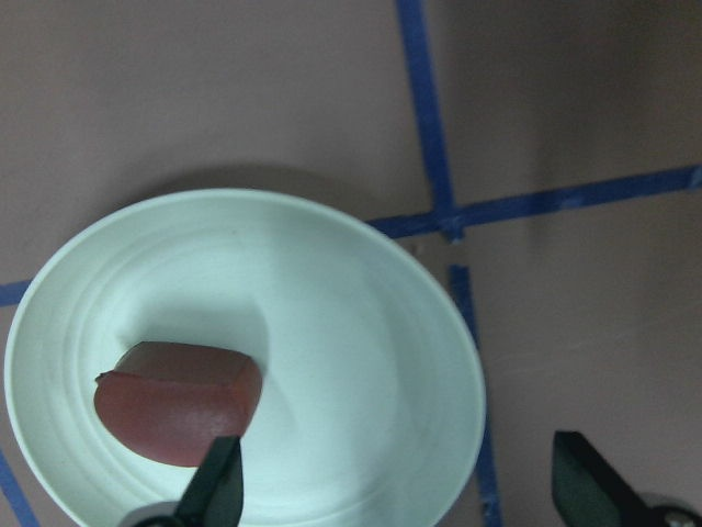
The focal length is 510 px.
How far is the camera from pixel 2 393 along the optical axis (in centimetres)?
23.9

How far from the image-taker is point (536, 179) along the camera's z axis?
0.693 ft

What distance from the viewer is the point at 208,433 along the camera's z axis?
19.9 cm

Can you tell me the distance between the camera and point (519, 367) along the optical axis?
0.787 feet

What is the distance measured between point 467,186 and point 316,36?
0.275 ft

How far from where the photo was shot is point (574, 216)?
0.217 metres

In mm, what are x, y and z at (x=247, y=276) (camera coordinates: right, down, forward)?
(-45, 4, 217)

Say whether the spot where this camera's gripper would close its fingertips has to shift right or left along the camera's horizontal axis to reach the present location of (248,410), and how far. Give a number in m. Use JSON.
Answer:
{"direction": "left", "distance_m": 0.055}

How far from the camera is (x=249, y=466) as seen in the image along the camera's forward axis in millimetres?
247

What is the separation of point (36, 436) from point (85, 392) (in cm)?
2.5

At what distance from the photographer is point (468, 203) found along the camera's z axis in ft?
0.702

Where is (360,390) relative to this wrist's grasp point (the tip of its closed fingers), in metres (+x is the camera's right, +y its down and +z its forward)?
(-0.009, 0.000, 0.076)

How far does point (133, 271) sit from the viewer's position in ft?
0.691

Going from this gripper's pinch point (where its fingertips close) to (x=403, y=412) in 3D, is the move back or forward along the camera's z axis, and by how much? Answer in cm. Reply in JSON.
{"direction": "forward", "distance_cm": 7.7}

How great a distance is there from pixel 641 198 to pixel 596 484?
14.1 cm

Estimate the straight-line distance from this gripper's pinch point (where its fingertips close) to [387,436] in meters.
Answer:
0.086

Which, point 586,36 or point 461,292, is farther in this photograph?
point 461,292

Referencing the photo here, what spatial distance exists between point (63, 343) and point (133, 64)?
0.117 m

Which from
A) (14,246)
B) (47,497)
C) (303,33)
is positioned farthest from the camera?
(47,497)

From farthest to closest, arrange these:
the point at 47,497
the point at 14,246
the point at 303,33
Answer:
the point at 47,497 → the point at 14,246 → the point at 303,33

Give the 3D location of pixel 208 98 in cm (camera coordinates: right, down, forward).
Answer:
(-5.7, -6.5, 19.8)

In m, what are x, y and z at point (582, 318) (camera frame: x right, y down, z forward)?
(0.105, 0.024, 0.232)

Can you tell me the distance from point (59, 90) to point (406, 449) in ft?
0.698

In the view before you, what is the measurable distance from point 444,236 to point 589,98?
0.257 ft

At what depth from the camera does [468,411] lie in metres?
0.218

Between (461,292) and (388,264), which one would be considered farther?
(461,292)

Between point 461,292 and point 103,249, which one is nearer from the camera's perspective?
point 103,249
